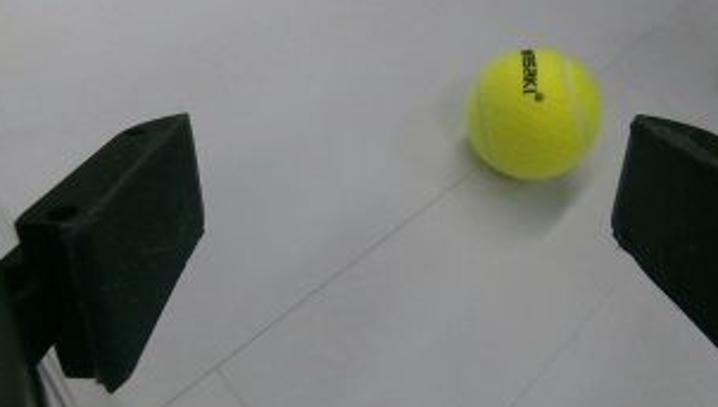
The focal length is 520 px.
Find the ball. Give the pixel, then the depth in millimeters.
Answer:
(533,113), 232 millimeters

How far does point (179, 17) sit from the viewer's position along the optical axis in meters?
0.33

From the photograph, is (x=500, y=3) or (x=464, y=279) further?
(x=500, y=3)

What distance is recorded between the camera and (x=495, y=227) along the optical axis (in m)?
0.26

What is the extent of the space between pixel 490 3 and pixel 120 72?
10.06 inches

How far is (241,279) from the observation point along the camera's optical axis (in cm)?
23.4

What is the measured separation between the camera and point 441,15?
0.36m

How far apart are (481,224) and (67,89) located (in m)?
0.24

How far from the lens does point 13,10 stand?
0.33 metres

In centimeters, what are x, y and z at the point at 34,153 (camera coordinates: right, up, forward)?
(-16.6, 2.6, 26.7)

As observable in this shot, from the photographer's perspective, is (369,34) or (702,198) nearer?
(702,198)

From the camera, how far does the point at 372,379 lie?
21.4 centimetres

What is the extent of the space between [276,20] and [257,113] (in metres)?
0.09

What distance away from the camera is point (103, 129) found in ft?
0.91

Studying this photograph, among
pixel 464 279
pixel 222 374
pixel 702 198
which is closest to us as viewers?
pixel 702 198

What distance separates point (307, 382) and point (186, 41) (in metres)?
0.22

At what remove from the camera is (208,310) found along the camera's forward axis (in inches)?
8.86

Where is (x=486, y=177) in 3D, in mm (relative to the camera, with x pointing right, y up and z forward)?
(69, 14, 280)
